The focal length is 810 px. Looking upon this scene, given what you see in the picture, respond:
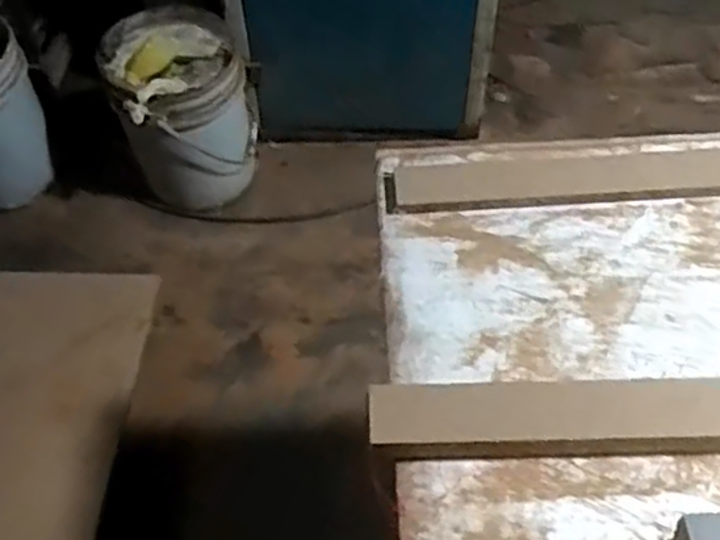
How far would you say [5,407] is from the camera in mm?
1471

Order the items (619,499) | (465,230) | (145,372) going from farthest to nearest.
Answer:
(145,372) > (465,230) > (619,499)

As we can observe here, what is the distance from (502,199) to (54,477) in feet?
3.58

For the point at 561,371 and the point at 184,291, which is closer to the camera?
the point at 561,371

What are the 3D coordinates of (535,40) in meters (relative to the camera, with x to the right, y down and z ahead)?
(0.487, -0.638, 2.261)

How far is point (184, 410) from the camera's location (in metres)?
1.56

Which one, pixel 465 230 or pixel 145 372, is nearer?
pixel 465 230

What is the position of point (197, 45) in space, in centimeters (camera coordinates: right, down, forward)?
(-32.3, -44.7, 161.6)

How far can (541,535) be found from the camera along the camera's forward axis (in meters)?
0.63

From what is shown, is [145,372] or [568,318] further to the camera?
[145,372]

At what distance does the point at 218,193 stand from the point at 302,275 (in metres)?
0.26

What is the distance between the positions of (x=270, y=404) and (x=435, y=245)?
941 millimetres

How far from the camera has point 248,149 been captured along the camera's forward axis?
178.4cm

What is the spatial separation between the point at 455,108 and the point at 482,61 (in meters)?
0.12

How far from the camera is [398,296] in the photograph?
76.3 centimetres

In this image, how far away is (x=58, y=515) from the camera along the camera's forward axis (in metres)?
1.48

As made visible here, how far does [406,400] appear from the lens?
683 mm

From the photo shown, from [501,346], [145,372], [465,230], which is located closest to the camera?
[501,346]

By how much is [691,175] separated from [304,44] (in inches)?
38.71

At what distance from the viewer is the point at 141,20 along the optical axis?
1.66m

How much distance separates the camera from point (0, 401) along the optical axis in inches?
57.82

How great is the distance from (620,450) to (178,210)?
1.26 meters

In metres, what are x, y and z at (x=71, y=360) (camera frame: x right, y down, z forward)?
(-0.538, 0.169, 1.500)
